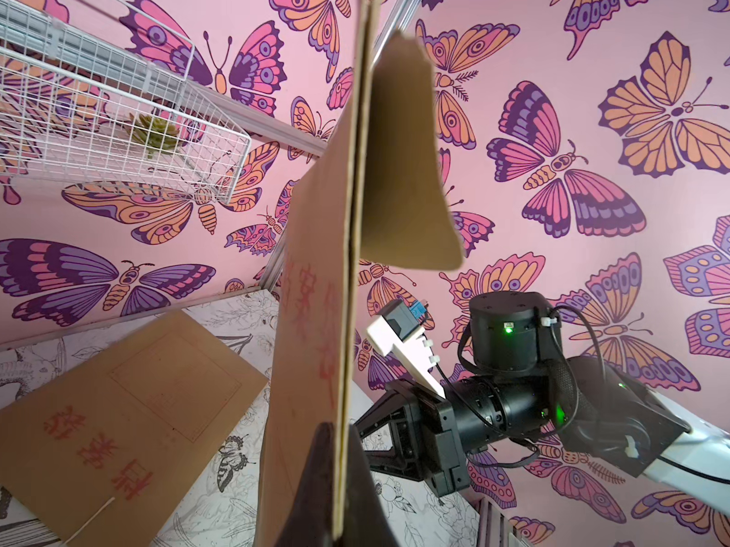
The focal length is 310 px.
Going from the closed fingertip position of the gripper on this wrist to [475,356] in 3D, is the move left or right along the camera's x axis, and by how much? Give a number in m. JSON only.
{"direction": "right", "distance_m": 0.115}

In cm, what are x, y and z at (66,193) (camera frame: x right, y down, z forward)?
(-39.3, -9.8, 36.9)

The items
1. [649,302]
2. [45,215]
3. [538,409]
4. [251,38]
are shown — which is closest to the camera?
[538,409]

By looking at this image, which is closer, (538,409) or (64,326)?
(538,409)

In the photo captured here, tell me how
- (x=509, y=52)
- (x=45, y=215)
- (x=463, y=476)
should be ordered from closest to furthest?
(x=463, y=476) < (x=45, y=215) < (x=509, y=52)

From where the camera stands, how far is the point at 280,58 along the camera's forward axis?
0.516 m

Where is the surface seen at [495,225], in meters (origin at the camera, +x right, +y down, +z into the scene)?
(0.261, -0.092, 0.648)

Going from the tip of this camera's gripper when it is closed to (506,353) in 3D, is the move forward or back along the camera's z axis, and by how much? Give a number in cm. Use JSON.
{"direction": "forward", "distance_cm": 19.1}

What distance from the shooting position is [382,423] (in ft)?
0.930

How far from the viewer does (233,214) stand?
64.1 cm

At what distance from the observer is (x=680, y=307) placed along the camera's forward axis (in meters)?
0.557

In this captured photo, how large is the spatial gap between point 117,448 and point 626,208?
0.860 metres

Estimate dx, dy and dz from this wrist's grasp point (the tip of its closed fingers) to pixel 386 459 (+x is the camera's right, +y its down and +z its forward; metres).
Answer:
(0.027, 0.111, 0.193)

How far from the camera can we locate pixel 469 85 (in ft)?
2.116

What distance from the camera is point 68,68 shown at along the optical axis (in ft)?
0.958

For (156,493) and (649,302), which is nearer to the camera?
(156,493)

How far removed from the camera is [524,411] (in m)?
0.296

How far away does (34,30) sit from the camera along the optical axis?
24.6cm

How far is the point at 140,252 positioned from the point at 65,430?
0.877 feet

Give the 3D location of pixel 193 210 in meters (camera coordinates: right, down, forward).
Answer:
(-0.324, -0.110, 0.550)

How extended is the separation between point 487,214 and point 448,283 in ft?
0.512

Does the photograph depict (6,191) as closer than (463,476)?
No

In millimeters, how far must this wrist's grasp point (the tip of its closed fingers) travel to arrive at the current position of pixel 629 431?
282

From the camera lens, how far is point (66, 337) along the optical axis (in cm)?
44.6

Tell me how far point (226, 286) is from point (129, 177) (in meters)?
0.382

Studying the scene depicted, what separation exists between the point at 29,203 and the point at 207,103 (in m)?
0.252

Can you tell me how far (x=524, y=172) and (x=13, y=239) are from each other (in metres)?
0.809
